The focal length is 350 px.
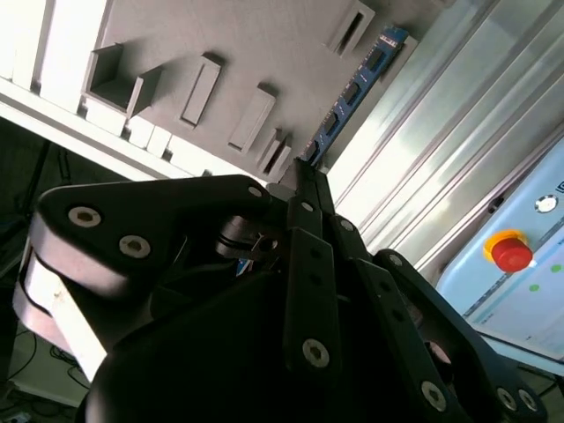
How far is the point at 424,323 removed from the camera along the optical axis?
103 mm

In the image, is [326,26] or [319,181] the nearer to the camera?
[319,181]

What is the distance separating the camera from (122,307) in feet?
0.232

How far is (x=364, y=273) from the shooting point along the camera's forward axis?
9.7cm

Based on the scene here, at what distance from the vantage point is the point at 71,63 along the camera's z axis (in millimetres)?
279

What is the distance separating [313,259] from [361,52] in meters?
0.222

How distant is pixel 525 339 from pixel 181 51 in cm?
45.2

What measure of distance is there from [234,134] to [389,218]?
17.1cm

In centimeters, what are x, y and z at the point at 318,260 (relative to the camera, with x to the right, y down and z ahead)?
(1.0, 1.3, 9.2)

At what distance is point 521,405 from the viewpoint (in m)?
0.081

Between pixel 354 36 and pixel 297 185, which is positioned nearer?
pixel 297 185

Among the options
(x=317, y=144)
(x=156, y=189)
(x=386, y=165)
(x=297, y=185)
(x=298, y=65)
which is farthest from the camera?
(x=386, y=165)

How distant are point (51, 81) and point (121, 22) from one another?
0.085m

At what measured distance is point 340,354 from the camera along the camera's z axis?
6.8 centimetres

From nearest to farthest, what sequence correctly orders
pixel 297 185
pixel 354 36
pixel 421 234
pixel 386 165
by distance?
pixel 297 185 < pixel 354 36 < pixel 386 165 < pixel 421 234

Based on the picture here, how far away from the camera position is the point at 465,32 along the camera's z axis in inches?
10.15

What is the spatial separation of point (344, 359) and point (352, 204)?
10.63 inches

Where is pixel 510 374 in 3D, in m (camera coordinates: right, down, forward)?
(0.060, 0.043, 0.090)

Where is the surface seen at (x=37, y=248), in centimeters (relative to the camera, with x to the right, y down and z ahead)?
(-5.0, 0.8, 7.0)

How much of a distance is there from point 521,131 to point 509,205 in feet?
0.210

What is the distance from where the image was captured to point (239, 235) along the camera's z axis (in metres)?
0.108

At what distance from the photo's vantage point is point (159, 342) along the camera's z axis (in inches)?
2.35

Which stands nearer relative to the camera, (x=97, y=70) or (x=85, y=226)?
(x=85, y=226)
